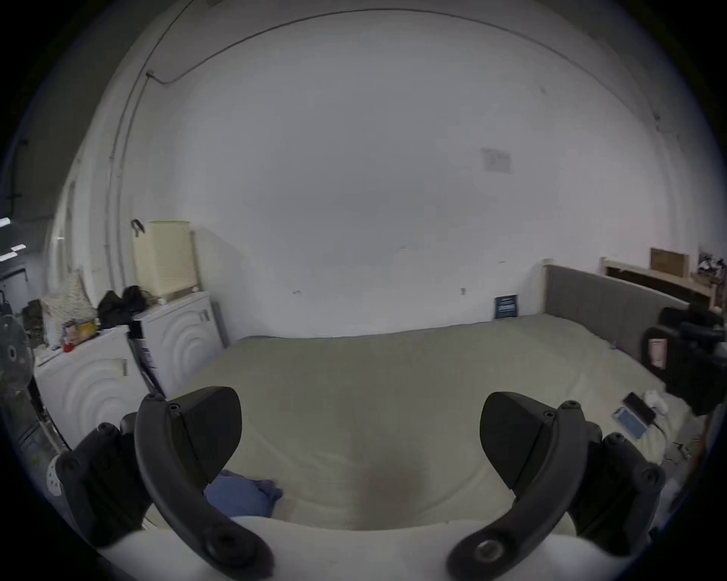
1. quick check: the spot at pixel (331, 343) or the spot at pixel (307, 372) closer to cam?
The spot at pixel (307, 372).
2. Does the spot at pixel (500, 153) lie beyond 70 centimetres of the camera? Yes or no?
Yes.
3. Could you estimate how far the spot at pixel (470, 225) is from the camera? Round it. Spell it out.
One hundred nine centimetres.
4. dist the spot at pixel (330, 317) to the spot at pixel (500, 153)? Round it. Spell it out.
One hundred forty-eight centimetres.
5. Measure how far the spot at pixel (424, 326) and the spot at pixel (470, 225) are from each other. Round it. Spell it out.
Sixty-five centimetres.
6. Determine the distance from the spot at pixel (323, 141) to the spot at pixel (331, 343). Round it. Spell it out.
One hundred fifteen centimetres.
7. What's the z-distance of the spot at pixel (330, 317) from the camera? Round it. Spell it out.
One hundred twenty-five centimetres.
